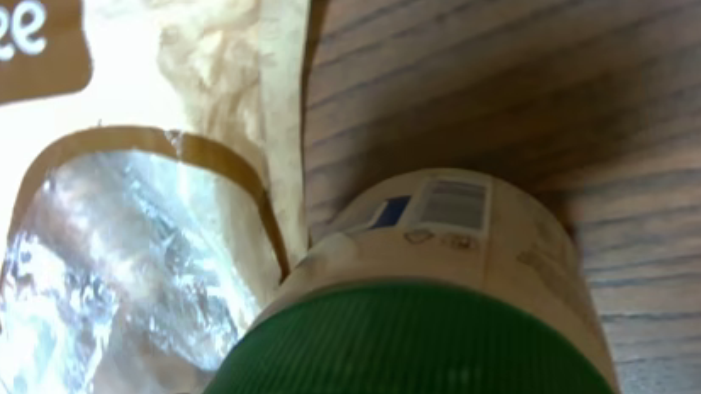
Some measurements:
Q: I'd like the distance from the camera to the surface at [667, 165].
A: 117 millimetres
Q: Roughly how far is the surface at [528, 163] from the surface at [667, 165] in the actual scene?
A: 31 millimetres
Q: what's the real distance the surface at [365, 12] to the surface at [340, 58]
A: 12 millimetres
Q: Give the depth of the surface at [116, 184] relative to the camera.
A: 123 millimetres
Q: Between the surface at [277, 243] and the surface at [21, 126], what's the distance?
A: 58 millimetres
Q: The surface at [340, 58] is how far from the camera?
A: 134 millimetres
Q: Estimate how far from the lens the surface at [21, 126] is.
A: 122 millimetres
